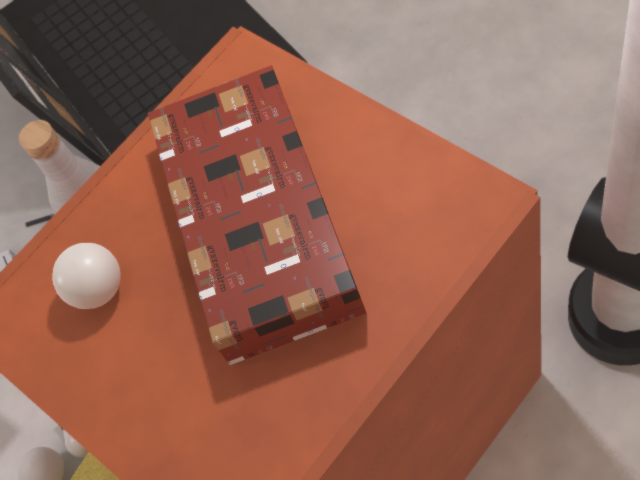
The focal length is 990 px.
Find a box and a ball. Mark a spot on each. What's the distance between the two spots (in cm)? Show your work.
Box: at (252, 217), depth ≈ 61.8 cm
Ball: at (86, 275), depth ≈ 62.1 cm
Gap in the image plane ≈ 11.0 cm
Depth gap = 62.1 − 61.8 = 0.3 cm
Distance = √(gap in the image plane² + depth gap²) = √(11.0² + 0.3²) = 11.0 cm
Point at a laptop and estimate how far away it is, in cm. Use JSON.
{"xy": [111, 59], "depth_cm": 117.6}
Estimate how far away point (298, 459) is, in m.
0.58
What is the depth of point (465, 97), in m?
1.07
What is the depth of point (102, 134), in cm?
112.6
